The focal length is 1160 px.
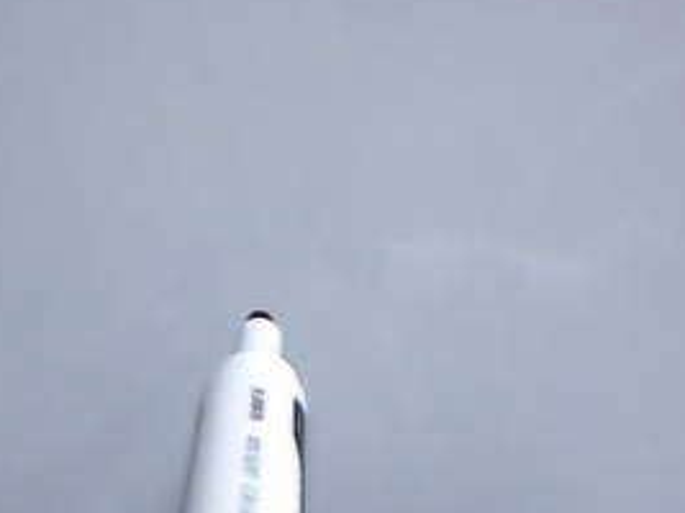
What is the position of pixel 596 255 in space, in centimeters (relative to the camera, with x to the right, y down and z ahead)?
(4.0, 0.0, 18.6)

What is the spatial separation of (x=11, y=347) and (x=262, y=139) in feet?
0.173

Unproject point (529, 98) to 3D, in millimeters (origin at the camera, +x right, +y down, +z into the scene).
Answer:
(30, -25, 189)

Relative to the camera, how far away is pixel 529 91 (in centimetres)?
18.9

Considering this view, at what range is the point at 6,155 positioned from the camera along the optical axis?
191 mm

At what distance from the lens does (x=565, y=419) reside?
184 millimetres

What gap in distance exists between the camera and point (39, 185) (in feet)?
0.625

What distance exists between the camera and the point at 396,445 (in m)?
0.185

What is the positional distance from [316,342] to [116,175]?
0.042m

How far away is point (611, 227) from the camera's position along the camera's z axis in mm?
186

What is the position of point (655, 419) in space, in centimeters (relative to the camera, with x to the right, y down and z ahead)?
(4.9, 2.6, 18.3)

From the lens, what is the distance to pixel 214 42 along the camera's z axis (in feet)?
0.629

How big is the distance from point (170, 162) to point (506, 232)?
0.055 meters

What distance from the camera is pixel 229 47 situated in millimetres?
192

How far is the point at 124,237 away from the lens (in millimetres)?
189

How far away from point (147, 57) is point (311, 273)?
0.144 ft

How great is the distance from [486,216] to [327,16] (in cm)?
4.1
